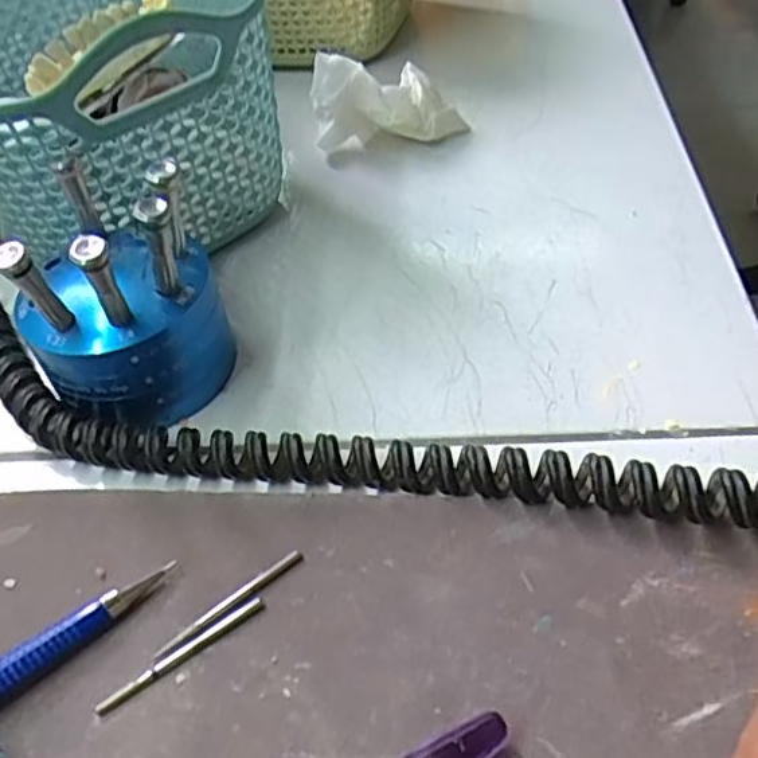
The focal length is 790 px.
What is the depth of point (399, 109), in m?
0.323
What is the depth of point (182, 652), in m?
0.188
